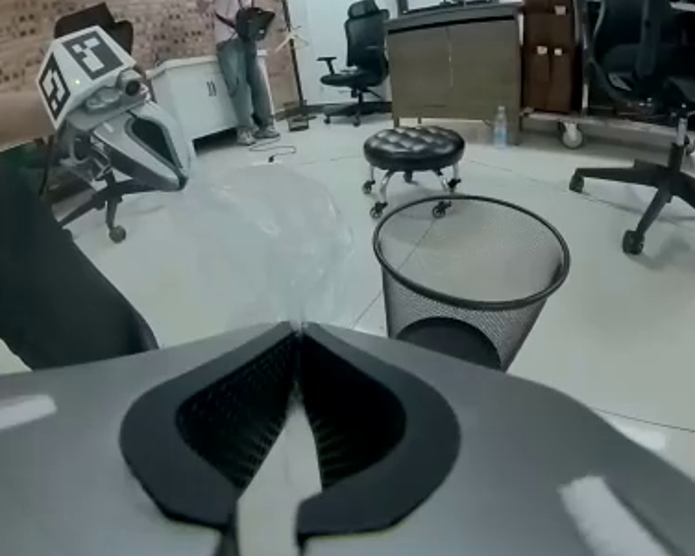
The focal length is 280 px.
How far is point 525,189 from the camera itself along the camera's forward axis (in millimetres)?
957

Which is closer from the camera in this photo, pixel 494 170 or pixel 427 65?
pixel 494 170

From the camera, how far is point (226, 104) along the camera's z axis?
6.078 feet

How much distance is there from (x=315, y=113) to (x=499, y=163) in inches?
98.28

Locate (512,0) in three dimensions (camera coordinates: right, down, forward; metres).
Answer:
(1.572, -2.180, 1.484)

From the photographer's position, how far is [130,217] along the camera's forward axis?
3.616ft

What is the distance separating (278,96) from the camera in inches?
97.74

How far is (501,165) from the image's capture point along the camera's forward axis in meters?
1.15

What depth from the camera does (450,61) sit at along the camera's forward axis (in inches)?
47.84

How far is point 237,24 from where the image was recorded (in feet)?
4.59

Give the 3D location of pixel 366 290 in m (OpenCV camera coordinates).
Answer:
(0.045, 0.031, 0.669)

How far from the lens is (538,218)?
1.147 ft

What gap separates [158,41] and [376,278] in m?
2.68

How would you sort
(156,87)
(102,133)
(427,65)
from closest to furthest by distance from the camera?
(102,133) → (427,65) → (156,87)

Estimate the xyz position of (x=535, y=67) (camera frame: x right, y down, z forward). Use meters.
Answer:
(1.022, -0.977, 1.047)

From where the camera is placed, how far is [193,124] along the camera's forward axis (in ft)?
5.69

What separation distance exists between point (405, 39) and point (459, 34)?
325mm

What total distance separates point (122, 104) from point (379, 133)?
864 millimetres

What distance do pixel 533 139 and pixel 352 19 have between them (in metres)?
2.04

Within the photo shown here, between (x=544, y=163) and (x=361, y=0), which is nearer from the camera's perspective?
(x=544, y=163)

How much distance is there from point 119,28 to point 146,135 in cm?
150.0

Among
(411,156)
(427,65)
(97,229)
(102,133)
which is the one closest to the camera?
(102,133)
